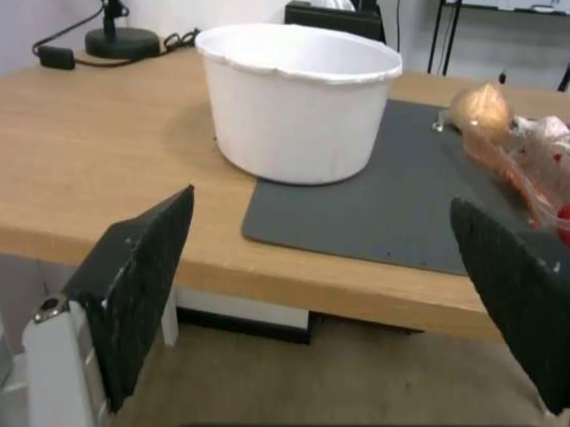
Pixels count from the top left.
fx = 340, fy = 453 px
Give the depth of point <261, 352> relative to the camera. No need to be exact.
Roughly 48 inches from the viewpoint.
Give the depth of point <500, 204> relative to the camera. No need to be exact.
Roughly 14 inches from the viewpoint.
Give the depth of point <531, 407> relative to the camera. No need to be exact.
Roughly 43 inches from the viewpoint.
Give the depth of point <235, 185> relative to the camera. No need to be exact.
Roughly 14 inches from the viewpoint.
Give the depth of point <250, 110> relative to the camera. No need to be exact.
Roughly 13 inches from the viewpoint.
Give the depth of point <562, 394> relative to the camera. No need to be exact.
Roughly 3 inches from the viewpoint.
